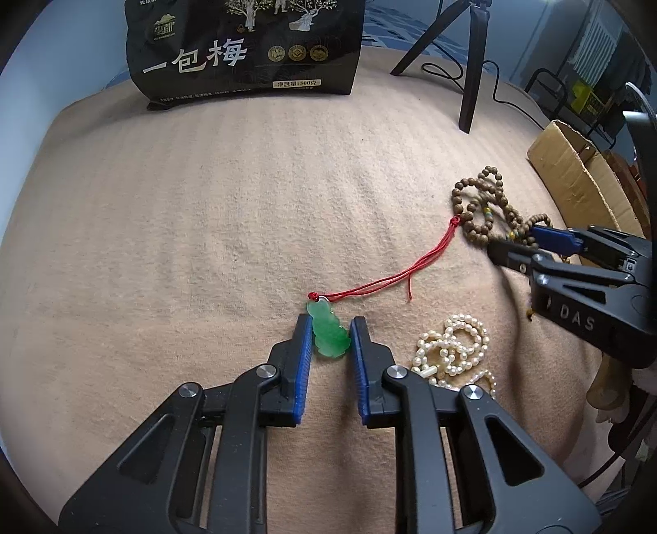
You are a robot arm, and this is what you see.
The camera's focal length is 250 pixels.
Q1. Tell me how far into the scene point <185, 76> sits, measured from the camera. (in cm) Tell me briefly.
A1. Roughly 16.9 centimetres.

Q2. From where this photo was taken, how far away is the green jade pendant at <327, 334> in cm? Answer in a sentence.
A2. It's 11.5 centimetres away.

Q3. Compute the norm of the vector from the green jade pendant at <327, 334> to point <185, 76>. (in cm) Tell me briefly.
A3. Straight line: 26.1 centimetres.

